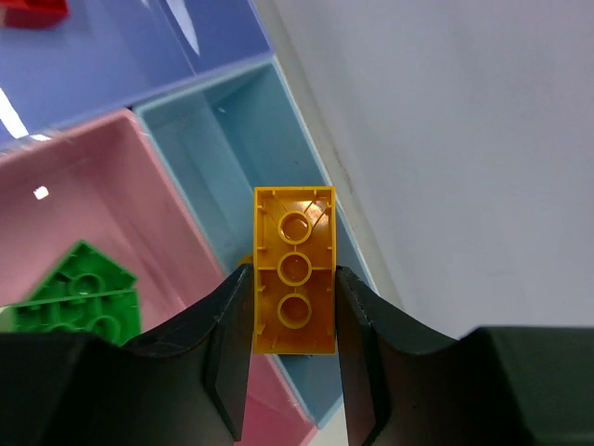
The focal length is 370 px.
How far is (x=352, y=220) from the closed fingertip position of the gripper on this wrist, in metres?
0.187

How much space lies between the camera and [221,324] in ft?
0.279

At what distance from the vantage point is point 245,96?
0.644ft

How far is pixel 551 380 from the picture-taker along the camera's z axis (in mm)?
30

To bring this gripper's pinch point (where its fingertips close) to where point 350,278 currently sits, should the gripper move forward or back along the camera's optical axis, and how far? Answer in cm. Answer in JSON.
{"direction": "back", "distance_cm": 2.5}

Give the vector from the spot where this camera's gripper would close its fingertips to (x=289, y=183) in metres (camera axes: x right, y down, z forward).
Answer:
(-0.003, -0.043, 0.061)

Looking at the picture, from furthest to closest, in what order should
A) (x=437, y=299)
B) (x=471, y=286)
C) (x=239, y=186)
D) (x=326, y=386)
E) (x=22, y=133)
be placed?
(x=437, y=299), (x=471, y=286), (x=239, y=186), (x=326, y=386), (x=22, y=133)

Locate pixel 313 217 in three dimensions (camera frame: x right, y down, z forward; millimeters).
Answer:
(8, -1, 145)

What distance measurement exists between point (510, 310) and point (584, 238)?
0.291 ft

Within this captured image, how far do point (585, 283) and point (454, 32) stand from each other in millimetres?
182

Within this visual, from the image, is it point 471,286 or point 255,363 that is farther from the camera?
point 471,286

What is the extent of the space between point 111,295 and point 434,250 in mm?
250

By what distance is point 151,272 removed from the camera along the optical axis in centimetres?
19.9

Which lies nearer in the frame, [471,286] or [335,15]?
[335,15]

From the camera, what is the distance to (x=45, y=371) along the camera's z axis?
0.105 feet

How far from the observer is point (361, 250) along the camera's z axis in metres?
0.332

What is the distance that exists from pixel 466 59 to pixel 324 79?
111 mm

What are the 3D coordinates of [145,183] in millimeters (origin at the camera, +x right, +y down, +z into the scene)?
(-62, -16, 152)

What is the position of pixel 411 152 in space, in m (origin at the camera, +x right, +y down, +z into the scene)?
(0.089, -0.052, 0.277)

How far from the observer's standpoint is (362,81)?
274 millimetres

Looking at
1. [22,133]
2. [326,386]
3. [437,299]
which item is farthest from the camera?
[437,299]

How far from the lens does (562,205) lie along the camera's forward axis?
0.223 metres

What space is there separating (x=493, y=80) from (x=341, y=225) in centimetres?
12.7

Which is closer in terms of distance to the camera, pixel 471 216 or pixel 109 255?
pixel 109 255

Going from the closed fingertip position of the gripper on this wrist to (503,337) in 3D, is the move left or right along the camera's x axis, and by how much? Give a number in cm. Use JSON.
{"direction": "right", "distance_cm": 1.9}

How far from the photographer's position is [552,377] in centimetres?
3.1

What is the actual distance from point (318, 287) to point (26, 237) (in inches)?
5.31
